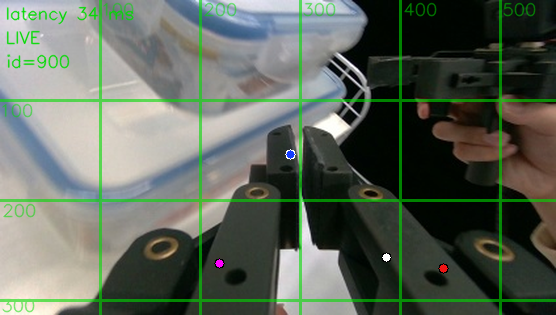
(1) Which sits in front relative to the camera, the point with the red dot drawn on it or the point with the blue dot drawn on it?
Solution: The point with the red dot drawn on it
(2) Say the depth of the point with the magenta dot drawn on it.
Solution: About 2.2 inches
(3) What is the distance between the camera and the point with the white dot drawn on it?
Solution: About 2.2 inches
